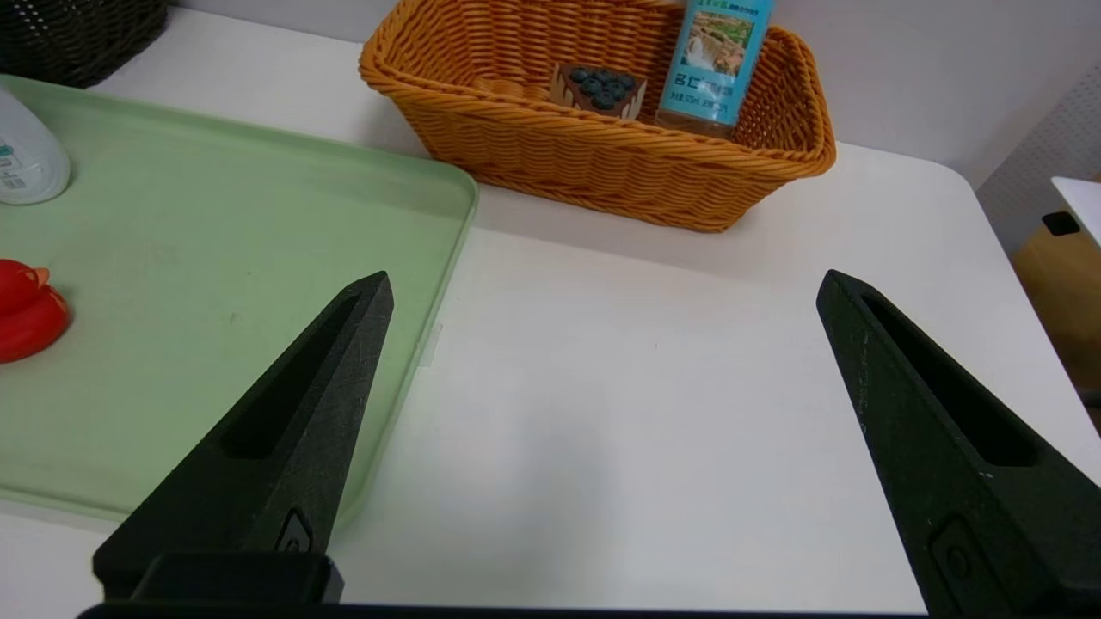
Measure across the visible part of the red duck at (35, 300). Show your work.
Real span ≈ 4.2 cm
Opposite edges: (35, 267), (35, 353)
Span in pixels = 353 - 267 = 86 px
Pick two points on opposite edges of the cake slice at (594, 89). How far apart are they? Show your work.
Real span ≈ 6.9 cm
Opposite edges: (551, 79), (643, 100)
Span in pixels = sqrt((643 - 551)^2 + (100 - 79)^2) = 94 px
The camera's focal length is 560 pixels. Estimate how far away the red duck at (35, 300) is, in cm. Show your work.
Depth = focal length * real span / span in pixels = 560 * 4.2 / 86 = 27.3 cm
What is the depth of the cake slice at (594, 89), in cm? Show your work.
Depth = focal length * real span / span in pixels = 560 * 6.9 / 94 = 41.1 cm
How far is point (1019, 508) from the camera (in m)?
0.069
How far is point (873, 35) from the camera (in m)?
0.433
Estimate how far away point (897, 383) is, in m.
0.095
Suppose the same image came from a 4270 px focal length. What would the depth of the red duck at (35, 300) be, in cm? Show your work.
Depth = focal length * real span / span in pixels = 4270 * 4.2 / 86 = 208.5 cm
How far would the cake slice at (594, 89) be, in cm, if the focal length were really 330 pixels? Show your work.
Depth = focal length * real span / span in pixels = 330 * 6.9 / 94 = 24.2 cm
